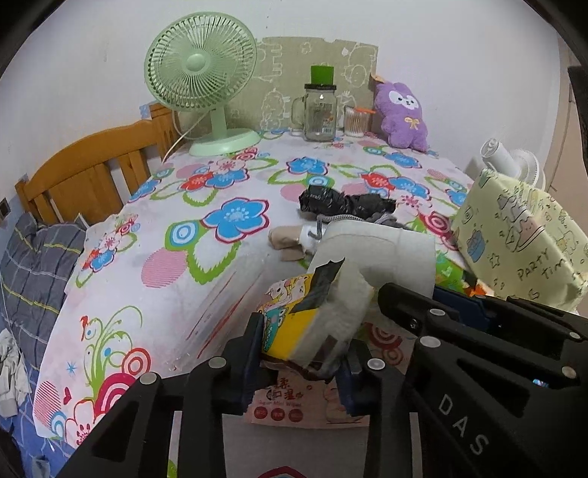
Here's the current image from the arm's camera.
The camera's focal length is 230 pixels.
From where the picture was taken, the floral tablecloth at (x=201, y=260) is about 219 millimeters away.
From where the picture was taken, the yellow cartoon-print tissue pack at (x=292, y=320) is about 86 millimeters away.
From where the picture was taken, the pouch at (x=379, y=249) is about 132 millimeters away.
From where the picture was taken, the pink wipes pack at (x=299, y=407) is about 111 millimeters away.
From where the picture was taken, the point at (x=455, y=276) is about 163 millimeters away.
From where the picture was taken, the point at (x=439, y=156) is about 505 millimeters away.
